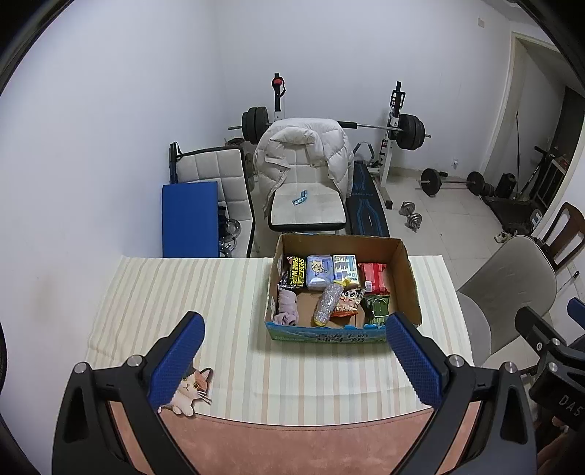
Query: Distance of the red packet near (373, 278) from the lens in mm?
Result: 575 mm
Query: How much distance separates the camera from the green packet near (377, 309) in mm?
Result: 504 mm
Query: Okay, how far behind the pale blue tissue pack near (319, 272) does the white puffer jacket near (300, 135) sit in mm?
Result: 609 mm
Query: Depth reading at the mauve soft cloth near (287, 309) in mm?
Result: 513 mm
